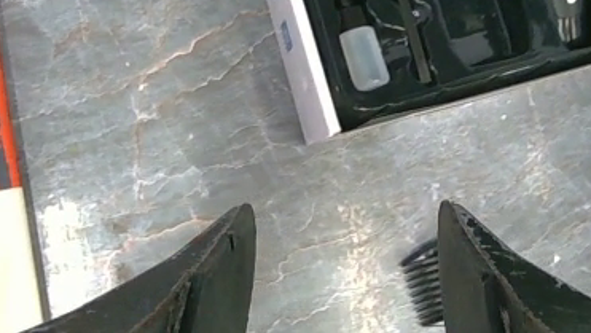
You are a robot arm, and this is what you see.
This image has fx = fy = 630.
### The loose guard @ [419, 279] would fall on which page of a book spread, right or left, if the image is printed as-is?
A) left
B) right
B)

### If I add a logo on one half, which half makes it overlap the loose guard @ [419, 279], right or left?
A) right
B) left
A)

### If the items were numbered upward starting from the bottom of the picture, which of the small pale bottle @ [365, 56] or the loose guard @ [419, 279] gets the smaller number?
A) the small pale bottle
B) the loose guard
B)

### Would a line sliding down from the top of the photo reach the loose guard @ [419, 279] before the small pale bottle @ [365, 56]?
A) yes
B) no
B)

